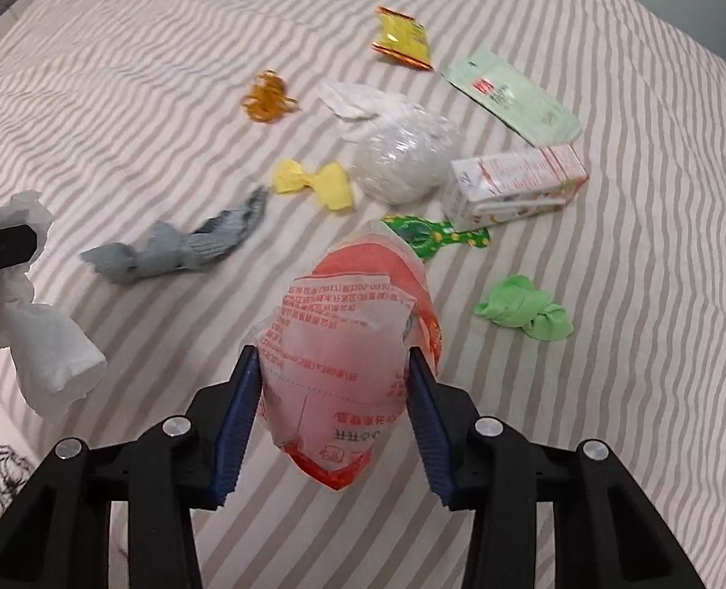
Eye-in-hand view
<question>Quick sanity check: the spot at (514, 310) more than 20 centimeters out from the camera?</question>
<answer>yep</answer>
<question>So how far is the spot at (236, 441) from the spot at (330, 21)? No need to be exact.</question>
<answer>roughly 46 centimeters</answer>
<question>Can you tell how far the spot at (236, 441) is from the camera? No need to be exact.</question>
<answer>roughly 8 centimeters</answer>
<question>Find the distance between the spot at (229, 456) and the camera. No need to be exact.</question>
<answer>roughly 7 centimeters</answer>
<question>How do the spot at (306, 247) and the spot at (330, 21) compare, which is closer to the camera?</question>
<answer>the spot at (306, 247)</answer>
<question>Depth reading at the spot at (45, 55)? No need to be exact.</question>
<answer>roughly 35 centimeters</answer>
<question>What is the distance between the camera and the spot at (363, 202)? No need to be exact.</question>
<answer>roughly 29 centimeters</answer>
